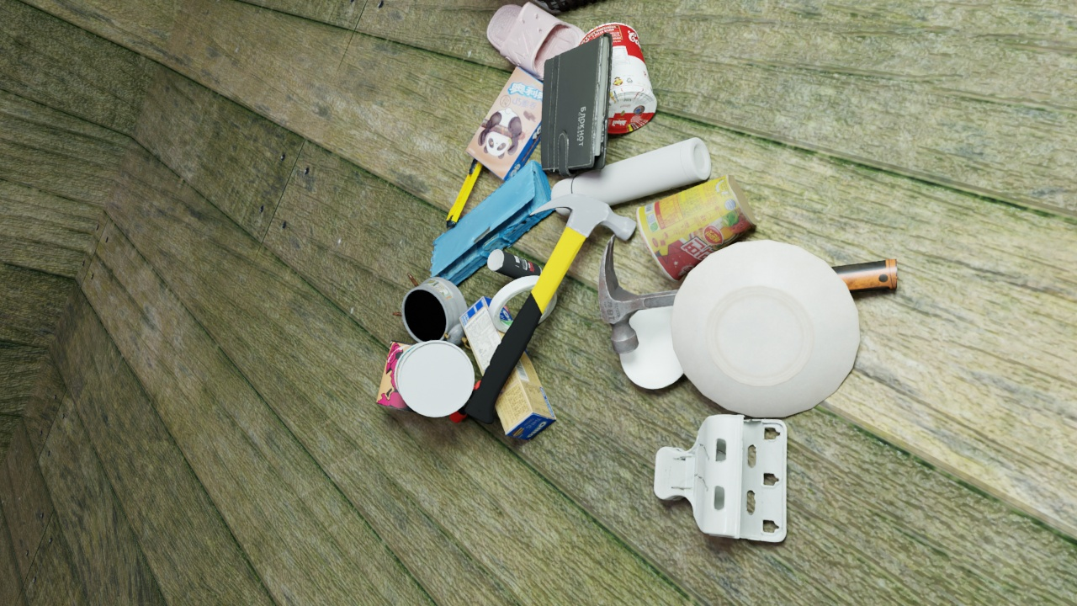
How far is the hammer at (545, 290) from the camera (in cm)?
99.5
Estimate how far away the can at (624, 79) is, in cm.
103.0
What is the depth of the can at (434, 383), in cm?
107.5
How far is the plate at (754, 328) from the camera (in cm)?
79.1
